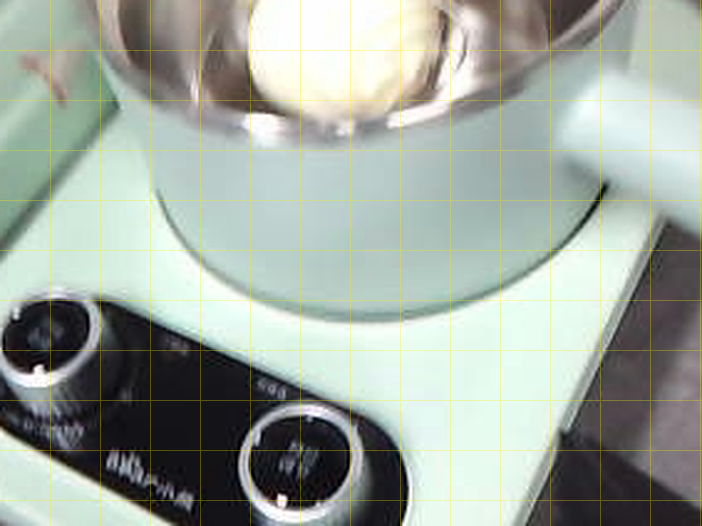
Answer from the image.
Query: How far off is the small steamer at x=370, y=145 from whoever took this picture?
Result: ~26.5 centimeters
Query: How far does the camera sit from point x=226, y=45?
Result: ~35.5 centimeters
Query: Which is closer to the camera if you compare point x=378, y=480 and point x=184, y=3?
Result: point x=378, y=480
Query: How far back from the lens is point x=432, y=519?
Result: ~29.5 centimeters
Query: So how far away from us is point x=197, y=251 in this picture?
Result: ~34.3 centimeters
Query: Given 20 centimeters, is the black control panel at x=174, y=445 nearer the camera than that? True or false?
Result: false
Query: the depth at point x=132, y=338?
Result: ~33.5 centimeters
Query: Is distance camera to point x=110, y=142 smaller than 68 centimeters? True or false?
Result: true
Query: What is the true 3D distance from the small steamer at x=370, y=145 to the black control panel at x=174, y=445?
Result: ~10.7 centimeters
